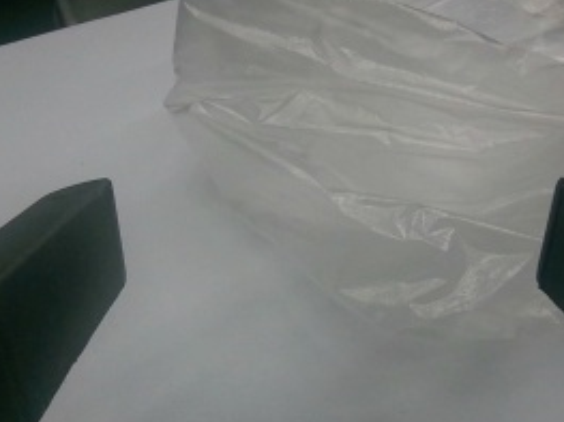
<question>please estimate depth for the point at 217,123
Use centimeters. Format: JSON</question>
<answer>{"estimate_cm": 17.2}</answer>
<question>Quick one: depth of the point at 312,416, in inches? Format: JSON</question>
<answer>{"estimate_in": 5.8}</answer>
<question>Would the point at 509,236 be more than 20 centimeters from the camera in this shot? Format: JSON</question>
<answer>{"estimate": false}</answer>
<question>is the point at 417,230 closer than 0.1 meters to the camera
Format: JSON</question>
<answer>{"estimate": false}</answer>
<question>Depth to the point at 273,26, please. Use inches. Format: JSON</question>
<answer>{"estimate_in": 6.6}</answer>
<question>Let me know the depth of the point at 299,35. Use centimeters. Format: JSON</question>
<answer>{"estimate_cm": 16.1}</answer>
